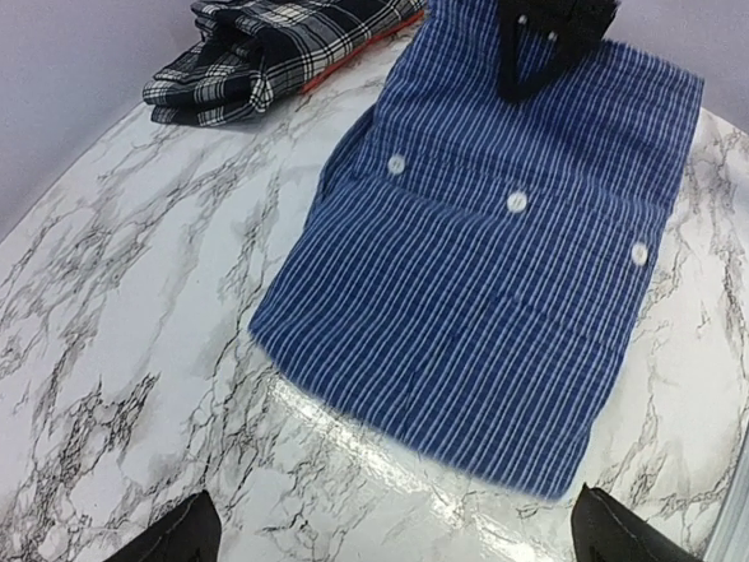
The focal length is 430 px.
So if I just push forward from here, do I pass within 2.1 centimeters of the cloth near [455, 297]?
No.
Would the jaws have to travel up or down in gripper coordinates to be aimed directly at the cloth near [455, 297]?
Down.
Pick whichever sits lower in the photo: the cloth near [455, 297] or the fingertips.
The fingertips.
